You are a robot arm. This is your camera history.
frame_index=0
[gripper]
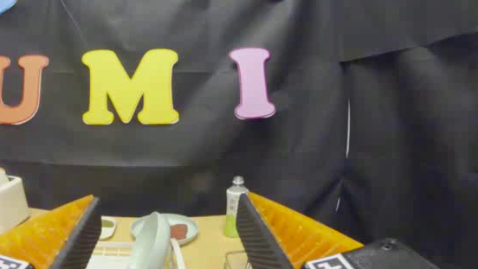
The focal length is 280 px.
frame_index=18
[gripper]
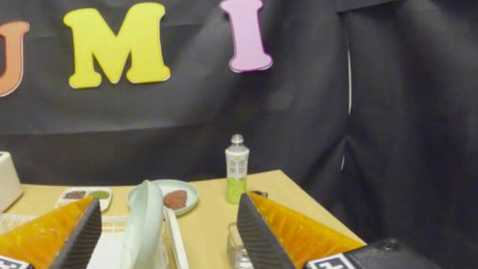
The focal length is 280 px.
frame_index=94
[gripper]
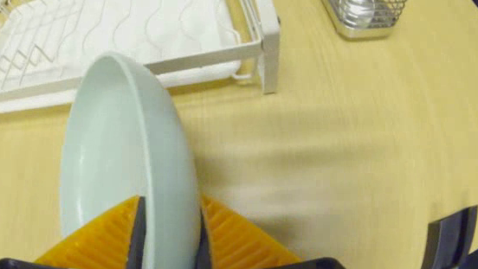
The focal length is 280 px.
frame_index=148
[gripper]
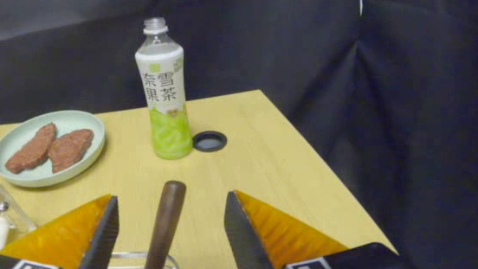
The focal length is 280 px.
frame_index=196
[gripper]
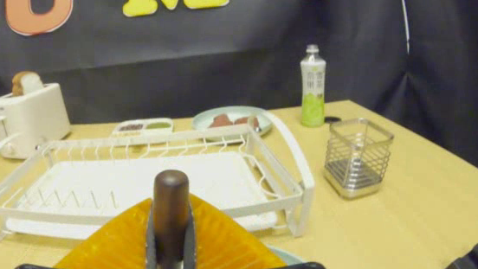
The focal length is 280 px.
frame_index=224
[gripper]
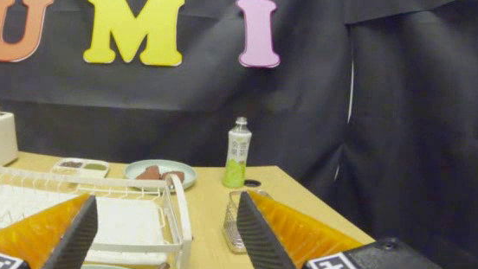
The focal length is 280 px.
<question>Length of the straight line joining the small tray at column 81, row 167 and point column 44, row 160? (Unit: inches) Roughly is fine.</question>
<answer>That's roughly 5 in.</answer>
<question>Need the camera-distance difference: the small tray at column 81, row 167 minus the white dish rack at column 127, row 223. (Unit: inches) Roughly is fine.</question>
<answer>by 9 in</answer>
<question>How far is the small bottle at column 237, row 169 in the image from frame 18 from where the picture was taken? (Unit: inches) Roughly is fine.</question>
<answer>Estimated at 28 in.</answer>
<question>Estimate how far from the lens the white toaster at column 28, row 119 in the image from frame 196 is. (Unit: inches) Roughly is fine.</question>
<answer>Roughly 18 in.</answer>
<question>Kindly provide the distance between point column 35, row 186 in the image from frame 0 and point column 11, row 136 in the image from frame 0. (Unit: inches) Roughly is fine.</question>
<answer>Roughly 9 in in a straight line.</answer>
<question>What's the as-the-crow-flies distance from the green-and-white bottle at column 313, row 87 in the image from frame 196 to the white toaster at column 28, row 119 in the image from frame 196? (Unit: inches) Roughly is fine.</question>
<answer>They're about 25 in apart.</answer>
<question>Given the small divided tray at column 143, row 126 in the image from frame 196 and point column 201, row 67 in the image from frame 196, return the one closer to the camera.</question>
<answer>The nearer one is the small divided tray at column 143, row 126 in the image from frame 196.</answer>
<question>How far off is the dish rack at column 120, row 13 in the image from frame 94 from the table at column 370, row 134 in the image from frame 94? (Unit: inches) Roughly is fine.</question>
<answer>They're about 13 in apart.</answer>
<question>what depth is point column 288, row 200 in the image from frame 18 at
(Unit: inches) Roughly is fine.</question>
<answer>It's roughly 28 in from the lens.</answer>
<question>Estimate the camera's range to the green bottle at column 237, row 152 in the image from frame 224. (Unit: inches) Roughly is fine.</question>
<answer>Approximately 28 in.</answer>
